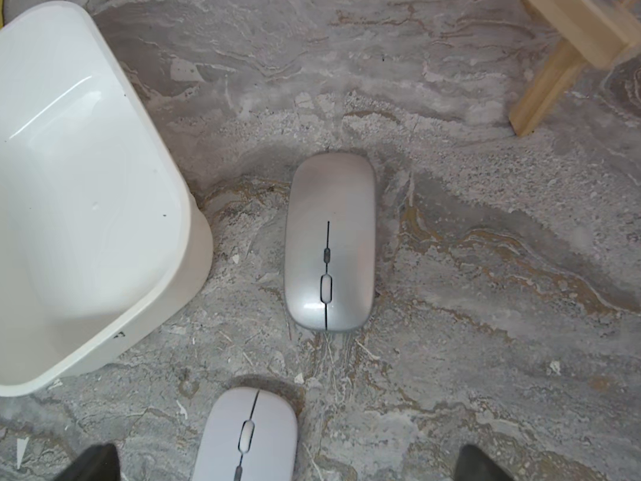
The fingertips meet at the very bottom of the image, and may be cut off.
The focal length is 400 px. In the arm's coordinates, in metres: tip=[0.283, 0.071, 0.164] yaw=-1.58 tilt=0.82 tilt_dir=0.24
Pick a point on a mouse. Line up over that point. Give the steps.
Mouse: at (247, 447)
Spot straight below the gripper: (352, 414)
Error right in the image ≈ -0.059 m
Error up in the image ≈ -0.017 m
Image right, in the arm's axes = (cos(yaw), sin(yaw)) = (cos(-1.58), sin(-1.58)) = (-0.009, -1.000)
Image up, in the arm's axes = (-sin(yaw), cos(yaw)) = (1.000, -0.009)
Move = error right * image right + error up * image up = -0.059 * (-0.009, -1.000) + (-0.017) * (1.000, -0.009) = (-0.016, 0.059) m
Target = tip + move = (0.283, 0.071) + (-0.016, 0.059) = (0.267, 0.130) m
Length of the move = sqrt((-0.016)^2 + 0.059^2) = 0.061 m
Lined up already (within 0.02 m)? 0.061 >= 0.02, so no
